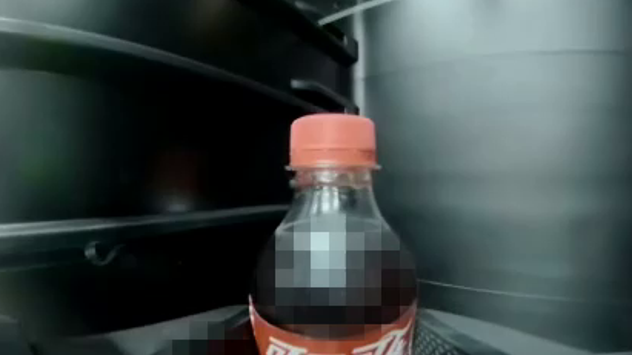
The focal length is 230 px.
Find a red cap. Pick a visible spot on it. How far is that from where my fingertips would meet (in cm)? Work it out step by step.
Where the fingertips would meet: pixel (321, 309), depth ≈ 10.7 cm
Red cap: pixel (322, 140), depth ≈ 7.3 cm
Forward = object depth - fingertip depth = 7.3 - 10.7 = -3.4 cm
Right of the fingertips ≈ 0.2 cm
Down from the fingertips ≈ -7.2 cm
Straight-line distance = √(forward² + right² + down²) = √((-3.4)² + 0.2² + (-7.2)²) = 8.0 cm
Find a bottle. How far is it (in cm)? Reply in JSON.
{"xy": [332, 303], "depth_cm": 6.2}
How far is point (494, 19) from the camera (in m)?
0.138
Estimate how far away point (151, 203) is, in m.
0.085
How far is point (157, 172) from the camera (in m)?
0.086
